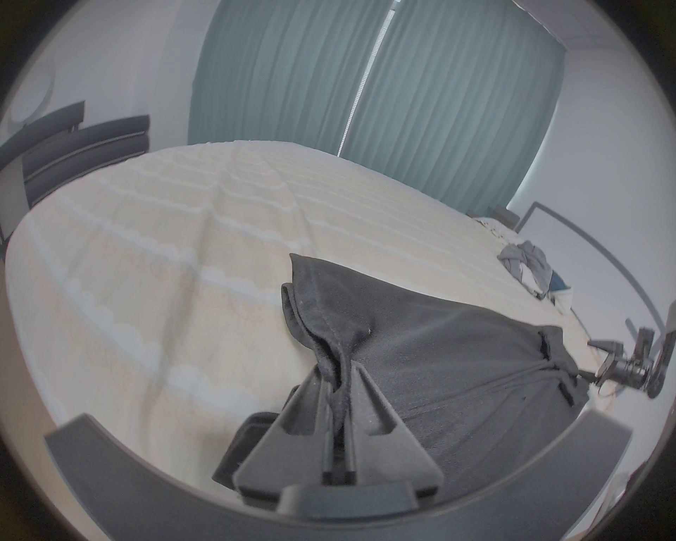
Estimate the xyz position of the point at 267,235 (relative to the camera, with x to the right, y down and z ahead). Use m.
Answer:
(-0.078, -0.039, 0.191)

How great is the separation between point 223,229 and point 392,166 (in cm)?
157.3

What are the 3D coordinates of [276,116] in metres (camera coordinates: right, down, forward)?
(-0.517, -1.303, 1.206)

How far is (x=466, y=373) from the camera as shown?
13.2 cm

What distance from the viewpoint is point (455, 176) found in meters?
1.326

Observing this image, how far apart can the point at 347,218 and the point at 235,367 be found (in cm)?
26.2

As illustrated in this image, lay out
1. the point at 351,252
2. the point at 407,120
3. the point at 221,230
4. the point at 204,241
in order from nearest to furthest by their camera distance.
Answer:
the point at 204,241 < the point at 221,230 < the point at 351,252 < the point at 407,120

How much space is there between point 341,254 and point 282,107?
66.86 inches

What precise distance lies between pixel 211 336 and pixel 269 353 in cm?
3.9

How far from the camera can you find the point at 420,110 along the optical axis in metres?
1.065

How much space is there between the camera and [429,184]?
1.409 meters

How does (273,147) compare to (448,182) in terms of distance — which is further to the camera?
(448,182)

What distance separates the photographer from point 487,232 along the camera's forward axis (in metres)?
1.035

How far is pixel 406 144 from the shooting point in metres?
1.249

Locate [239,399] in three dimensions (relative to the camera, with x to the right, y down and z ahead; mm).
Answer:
(-51, 68, 77)

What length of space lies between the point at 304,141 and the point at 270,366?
1701mm

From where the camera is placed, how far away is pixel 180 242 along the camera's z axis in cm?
13.5

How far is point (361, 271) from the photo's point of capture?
0.657 feet

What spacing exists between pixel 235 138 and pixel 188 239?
188.3 cm

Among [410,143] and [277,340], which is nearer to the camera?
[277,340]

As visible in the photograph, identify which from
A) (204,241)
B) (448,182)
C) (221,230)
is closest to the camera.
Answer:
(204,241)

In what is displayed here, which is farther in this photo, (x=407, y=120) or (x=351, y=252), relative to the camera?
(x=407, y=120)

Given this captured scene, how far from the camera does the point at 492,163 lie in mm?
1182
